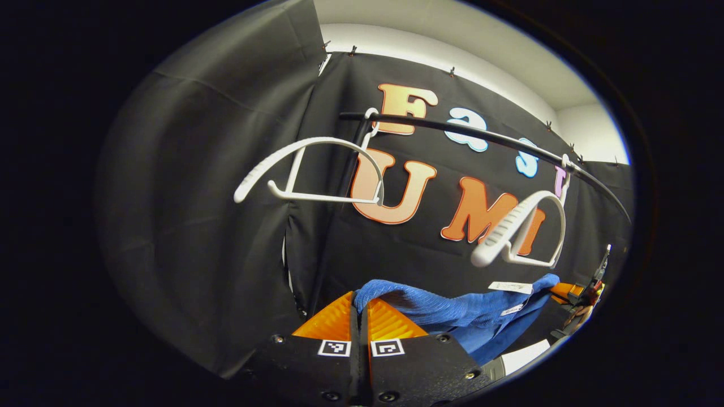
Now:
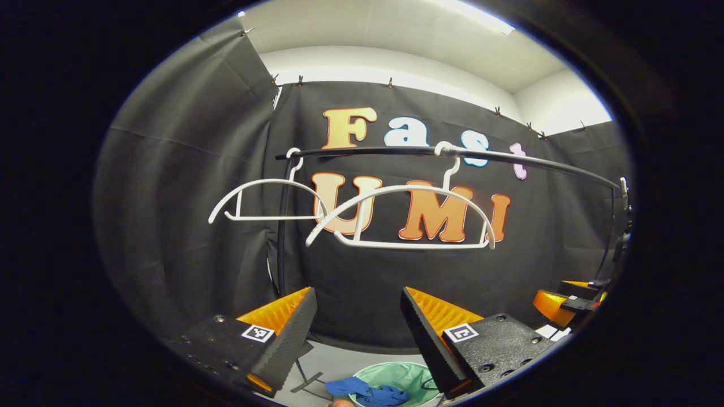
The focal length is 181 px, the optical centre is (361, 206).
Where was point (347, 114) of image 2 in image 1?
[405, 92]
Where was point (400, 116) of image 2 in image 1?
[461, 106]
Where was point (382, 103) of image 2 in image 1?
[443, 89]
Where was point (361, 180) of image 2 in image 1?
[414, 165]
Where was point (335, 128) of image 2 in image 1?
[391, 104]
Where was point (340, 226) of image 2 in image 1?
[379, 214]
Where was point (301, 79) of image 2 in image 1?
[354, 49]
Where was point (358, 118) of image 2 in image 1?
[417, 99]
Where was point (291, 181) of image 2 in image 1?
[362, 148]
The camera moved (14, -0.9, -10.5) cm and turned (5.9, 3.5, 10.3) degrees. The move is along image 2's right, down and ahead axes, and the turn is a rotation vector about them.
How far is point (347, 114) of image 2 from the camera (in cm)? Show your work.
Same point in image 1: (405, 92)
Lens distortion: too large to triangulate
Depth by eye ≈ 88.4 cm
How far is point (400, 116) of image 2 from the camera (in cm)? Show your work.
Same point in image 1: (461, 106)
Lens distortion: too large to triangulate
Depth by eye ≈ 85.9 cm
